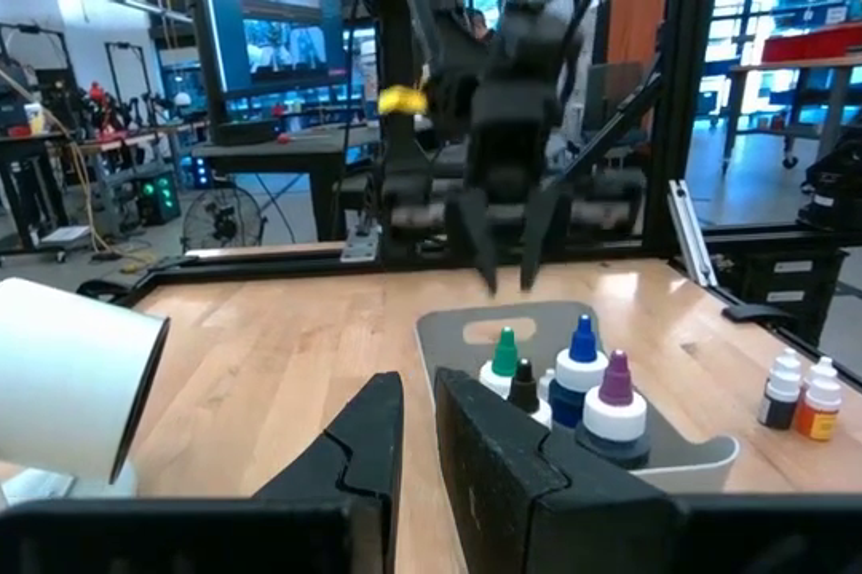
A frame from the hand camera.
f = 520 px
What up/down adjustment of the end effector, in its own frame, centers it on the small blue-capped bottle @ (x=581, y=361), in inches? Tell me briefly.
The gripper should go 2.9 inches down.

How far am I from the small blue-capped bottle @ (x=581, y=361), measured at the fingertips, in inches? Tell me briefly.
7.9 inches from the fingertips.

